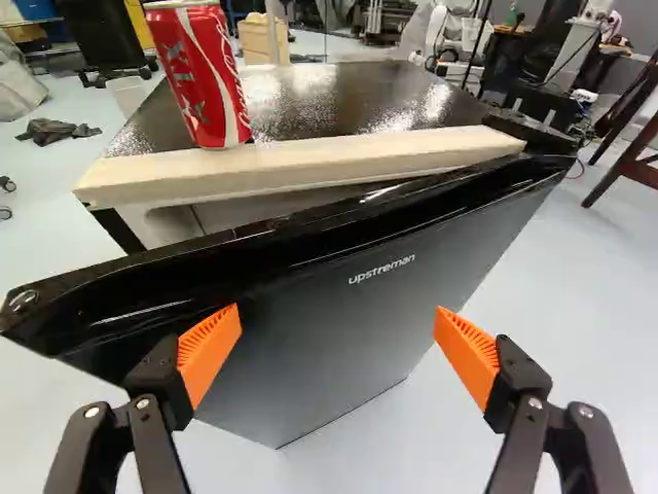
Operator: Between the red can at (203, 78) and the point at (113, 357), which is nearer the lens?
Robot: The point at (113, 357)
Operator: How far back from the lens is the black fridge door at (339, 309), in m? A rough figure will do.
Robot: 0.25 meters
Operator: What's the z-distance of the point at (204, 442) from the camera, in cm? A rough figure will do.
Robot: 72 centimeters
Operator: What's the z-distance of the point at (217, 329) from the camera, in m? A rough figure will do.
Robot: 0.15 meters
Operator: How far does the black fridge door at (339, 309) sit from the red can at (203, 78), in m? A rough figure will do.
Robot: 0.23 meters
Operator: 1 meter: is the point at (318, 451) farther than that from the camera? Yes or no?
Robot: No
